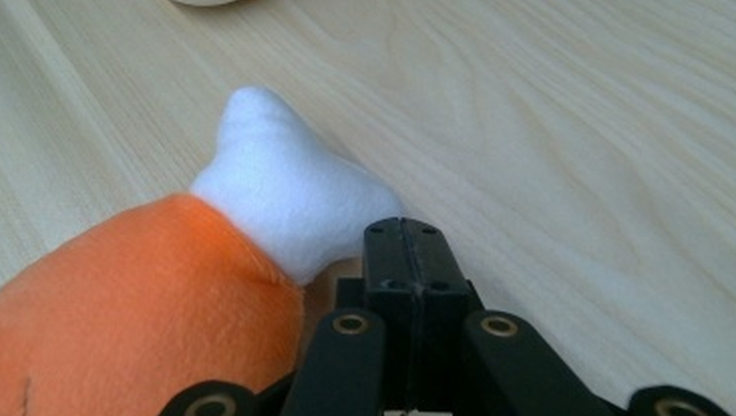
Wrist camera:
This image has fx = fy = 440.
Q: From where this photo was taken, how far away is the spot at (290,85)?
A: about 0.160 meters
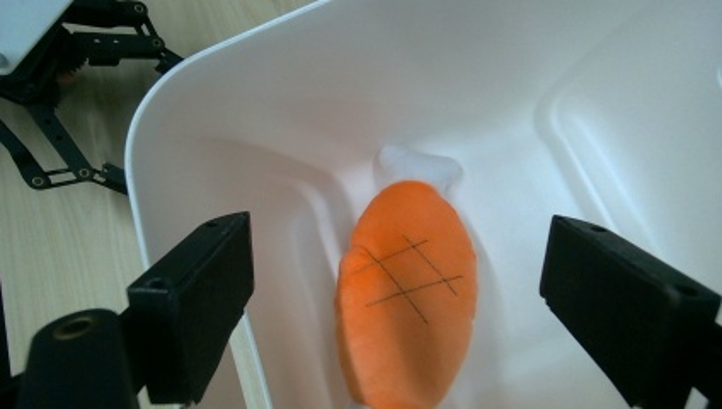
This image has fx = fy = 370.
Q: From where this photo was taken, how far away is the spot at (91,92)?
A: about 0.288 meters
